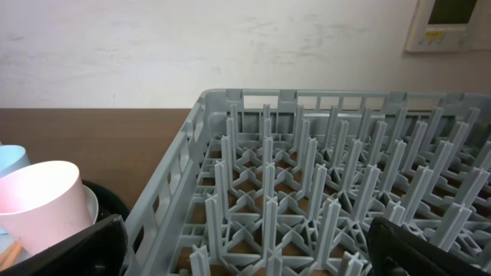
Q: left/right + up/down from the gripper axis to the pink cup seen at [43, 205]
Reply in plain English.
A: Move 17.3 centimeters to the left and 7.1 centimeters down.
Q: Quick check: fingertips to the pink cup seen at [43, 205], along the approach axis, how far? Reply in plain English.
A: 9.6 centimeters more.
